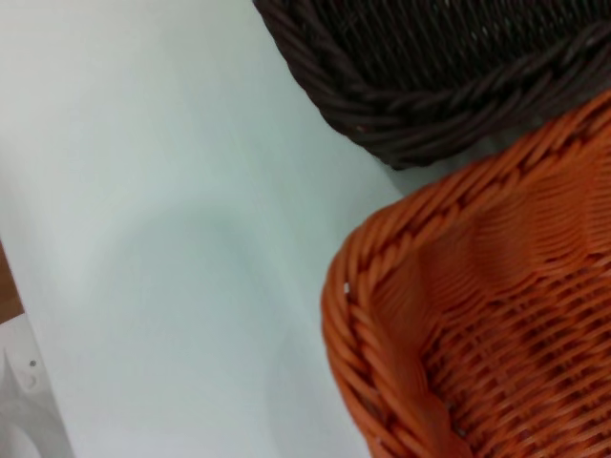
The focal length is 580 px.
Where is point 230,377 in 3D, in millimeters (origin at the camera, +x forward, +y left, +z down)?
(248, 35, 63)

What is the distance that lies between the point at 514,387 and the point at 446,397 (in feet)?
0.08

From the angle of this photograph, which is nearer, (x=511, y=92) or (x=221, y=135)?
(x=511, y=92)

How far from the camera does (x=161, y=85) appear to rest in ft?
0.91

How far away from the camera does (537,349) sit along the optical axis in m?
0.22

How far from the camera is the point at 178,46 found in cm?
27.9

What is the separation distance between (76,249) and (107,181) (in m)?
0.03

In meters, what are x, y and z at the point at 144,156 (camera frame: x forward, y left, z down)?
(0.270, 0.078, -0.035)

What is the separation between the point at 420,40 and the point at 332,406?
165mm

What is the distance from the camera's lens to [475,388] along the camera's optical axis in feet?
0.73

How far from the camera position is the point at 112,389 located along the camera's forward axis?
25.2cm

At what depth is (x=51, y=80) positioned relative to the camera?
0.929 ft

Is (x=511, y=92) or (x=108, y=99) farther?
(x=108, y=99)

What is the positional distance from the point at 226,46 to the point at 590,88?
0.544ft

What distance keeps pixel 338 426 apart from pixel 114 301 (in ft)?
0.37

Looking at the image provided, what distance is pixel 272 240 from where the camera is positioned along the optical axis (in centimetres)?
25.7

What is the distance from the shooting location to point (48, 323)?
26.0cm

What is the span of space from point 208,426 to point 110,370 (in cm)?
5.0

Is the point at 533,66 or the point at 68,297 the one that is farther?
the point at 68,297

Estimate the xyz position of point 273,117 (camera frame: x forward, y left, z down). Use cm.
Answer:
(26.9, 1.8, -5.3)

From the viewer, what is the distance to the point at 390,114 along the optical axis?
17.3 cm
